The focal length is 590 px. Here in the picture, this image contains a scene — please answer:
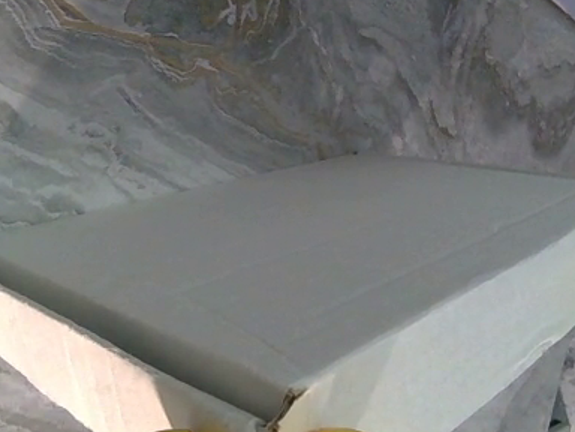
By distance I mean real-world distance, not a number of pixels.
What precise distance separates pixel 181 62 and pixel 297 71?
0.212 ft

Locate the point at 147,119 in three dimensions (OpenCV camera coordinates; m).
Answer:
(-0.050, -0.035, 0.210)

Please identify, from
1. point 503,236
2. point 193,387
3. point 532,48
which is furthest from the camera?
point 532,48

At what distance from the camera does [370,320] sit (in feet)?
0.355

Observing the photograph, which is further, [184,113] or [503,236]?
[184,113]

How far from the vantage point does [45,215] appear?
186 mm

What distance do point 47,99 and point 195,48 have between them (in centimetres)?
6.3

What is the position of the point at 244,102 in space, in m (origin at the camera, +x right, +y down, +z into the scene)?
(-0.018, -0.046, 0.244)

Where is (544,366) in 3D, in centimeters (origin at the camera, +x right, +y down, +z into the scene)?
(26.2, 15.4, 61.2)

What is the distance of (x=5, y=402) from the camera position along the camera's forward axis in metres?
0.185

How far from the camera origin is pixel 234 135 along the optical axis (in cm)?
24.2

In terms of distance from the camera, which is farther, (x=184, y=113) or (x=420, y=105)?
(x=420, y=105)

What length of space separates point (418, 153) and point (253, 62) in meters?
0.146

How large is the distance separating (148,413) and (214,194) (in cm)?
12.2

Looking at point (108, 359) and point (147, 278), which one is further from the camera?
point (147, 278)

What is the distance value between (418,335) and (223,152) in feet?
0.481

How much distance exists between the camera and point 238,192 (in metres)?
0.217

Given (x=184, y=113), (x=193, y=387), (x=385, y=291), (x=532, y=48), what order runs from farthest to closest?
(x=532, y=48), (x=184, y=113), (x=385, y=291), (x=193, y=387)

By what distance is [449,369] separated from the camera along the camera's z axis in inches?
4.90

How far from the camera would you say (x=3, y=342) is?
0.148m

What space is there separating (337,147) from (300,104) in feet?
0.118

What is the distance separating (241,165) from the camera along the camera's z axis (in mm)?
248

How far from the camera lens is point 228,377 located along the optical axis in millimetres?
92
